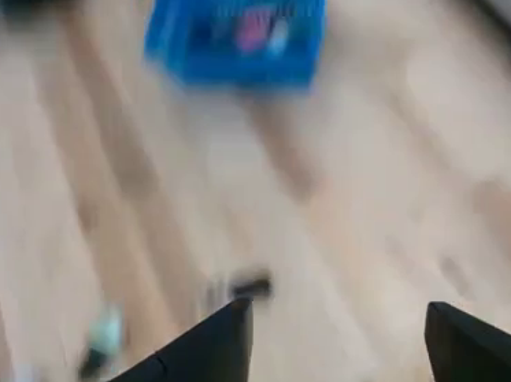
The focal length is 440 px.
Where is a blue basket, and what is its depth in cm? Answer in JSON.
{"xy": [237, 40], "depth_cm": 39.3}
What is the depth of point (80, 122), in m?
0.419
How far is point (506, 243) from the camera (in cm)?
33.0
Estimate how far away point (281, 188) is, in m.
0.369
